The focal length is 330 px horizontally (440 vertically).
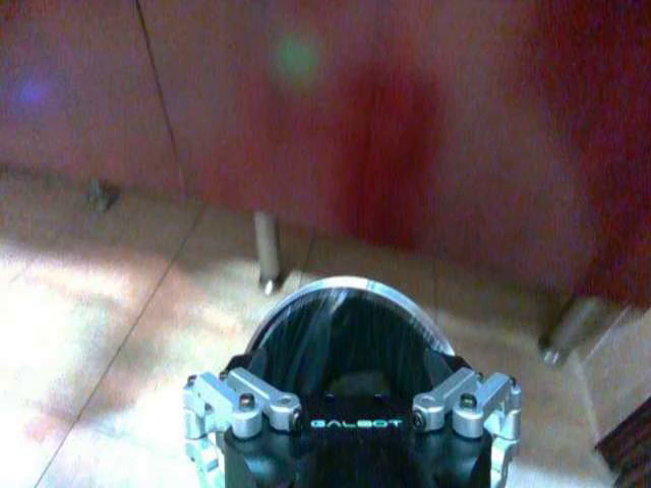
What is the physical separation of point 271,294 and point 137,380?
0.289 metres

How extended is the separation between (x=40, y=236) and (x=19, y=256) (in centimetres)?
5.6

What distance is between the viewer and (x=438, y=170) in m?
0.475

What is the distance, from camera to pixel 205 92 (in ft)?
1.610

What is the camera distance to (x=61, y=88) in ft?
1.793

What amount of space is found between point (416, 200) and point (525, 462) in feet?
1.322

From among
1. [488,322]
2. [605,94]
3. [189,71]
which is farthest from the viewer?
[488,322]

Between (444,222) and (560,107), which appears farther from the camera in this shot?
(444,222)

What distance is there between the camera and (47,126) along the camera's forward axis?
1.962 feet

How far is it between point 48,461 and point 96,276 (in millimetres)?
314

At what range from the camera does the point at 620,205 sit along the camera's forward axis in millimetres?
445

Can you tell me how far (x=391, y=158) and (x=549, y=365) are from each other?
506 millimetres

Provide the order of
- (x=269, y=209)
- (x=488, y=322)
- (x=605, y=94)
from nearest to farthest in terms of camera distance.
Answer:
1. (x=605, y=94)
2. (x=269, y=209)
3. (x=488, y=322)

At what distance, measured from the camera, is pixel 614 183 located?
16.95 inches

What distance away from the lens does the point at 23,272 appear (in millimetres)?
764

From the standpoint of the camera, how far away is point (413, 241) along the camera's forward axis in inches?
21.81

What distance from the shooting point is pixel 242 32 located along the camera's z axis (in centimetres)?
43.4

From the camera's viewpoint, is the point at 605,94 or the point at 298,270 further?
the point at 298,270

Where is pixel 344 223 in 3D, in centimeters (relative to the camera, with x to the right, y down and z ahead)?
(2.9, -3.7, 56.6)

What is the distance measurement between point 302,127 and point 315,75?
64 mm

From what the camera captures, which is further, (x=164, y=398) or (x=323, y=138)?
(x=164, y=398)

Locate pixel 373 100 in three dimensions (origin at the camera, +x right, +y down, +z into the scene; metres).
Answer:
(0.062, -0.152, 0.443)

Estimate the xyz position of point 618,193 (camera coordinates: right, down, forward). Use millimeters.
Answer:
(387, -58, 437)
